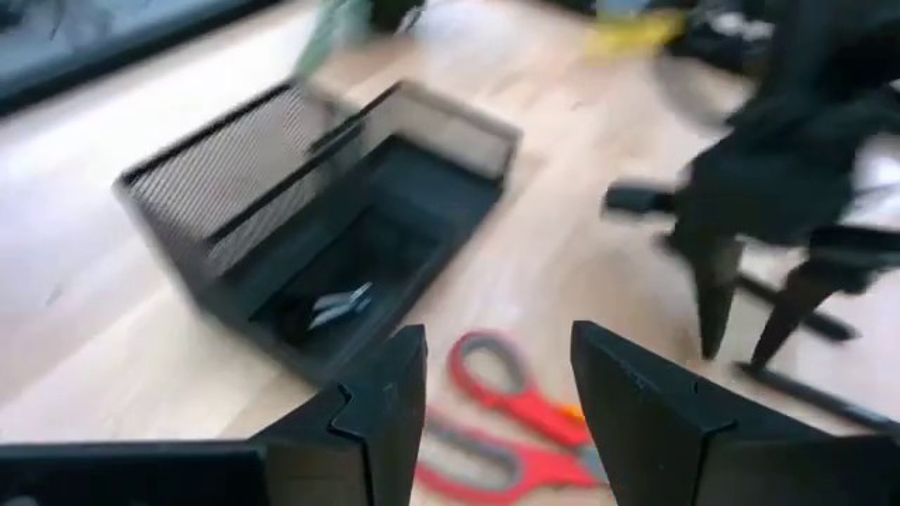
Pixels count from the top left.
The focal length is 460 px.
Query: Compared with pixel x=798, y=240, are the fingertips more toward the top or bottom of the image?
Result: bottom
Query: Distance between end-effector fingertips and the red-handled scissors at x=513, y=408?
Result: 15.2 centimeters
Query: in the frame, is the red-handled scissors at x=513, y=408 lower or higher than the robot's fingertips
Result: lower
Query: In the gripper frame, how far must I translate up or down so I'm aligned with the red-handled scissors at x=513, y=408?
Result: down: 10.5 centimeters
